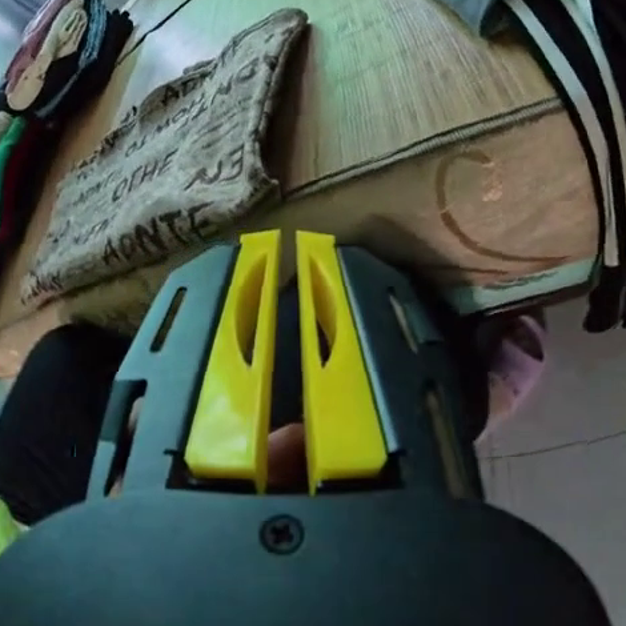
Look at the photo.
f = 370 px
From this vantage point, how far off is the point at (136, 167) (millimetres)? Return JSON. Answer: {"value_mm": 510}
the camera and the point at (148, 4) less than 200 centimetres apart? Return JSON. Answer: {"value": true}
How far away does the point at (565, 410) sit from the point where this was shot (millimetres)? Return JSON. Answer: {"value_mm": 779}
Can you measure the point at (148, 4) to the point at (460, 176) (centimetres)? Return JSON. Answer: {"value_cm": 160.0}
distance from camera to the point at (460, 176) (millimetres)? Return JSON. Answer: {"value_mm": 289}
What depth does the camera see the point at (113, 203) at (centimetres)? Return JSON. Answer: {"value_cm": 52.5}
